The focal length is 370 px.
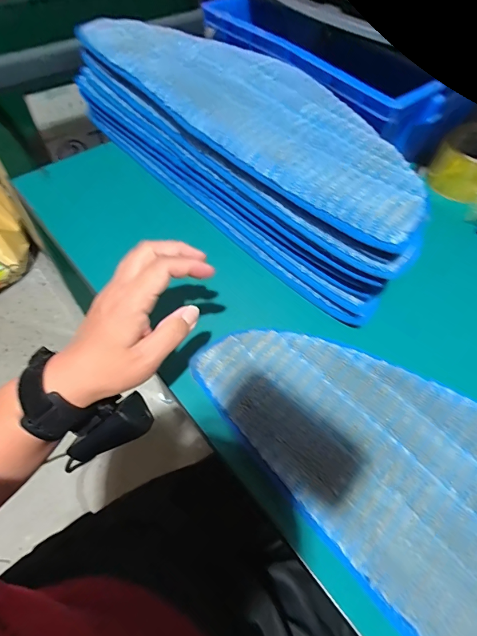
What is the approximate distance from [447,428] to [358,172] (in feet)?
0.75

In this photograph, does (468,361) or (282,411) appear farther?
(468,361)

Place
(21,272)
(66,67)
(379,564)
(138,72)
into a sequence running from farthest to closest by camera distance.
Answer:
(21,272), (66,67), (138,72), (379,564)

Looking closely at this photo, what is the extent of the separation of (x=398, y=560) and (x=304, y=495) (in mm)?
70

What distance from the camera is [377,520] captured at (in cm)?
25.5

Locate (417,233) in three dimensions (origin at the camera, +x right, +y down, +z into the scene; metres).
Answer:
(0.147, -0.070, 0.305)

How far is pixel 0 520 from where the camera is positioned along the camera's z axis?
894mm

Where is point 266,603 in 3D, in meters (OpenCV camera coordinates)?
(0.031, 0.321, 0.419)

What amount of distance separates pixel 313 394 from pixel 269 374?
39 mm

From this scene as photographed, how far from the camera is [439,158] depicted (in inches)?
19.50

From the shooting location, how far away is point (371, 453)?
27.8 centimetres

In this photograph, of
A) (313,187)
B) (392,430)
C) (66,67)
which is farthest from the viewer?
(66,67)

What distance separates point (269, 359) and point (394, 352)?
0.41m

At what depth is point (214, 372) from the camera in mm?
321

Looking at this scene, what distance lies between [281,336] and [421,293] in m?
0.37

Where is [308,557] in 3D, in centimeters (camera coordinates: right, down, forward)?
(5.4, 18.6, 28.9)

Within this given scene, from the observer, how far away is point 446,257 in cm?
55.9

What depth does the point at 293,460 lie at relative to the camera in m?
0.28

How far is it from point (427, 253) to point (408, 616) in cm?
47.3

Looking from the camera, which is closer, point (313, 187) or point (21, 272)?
point (313, 187)

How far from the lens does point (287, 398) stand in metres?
0.30

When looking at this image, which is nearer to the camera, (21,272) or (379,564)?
(379,564)

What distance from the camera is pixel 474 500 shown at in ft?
0.86
